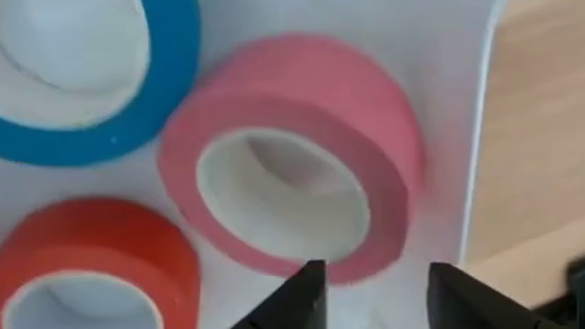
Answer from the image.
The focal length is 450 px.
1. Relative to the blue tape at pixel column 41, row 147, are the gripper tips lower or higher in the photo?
Lower
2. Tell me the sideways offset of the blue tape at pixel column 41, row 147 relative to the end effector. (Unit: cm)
Left: 7.8 centimetres
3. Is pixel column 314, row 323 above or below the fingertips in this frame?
Below
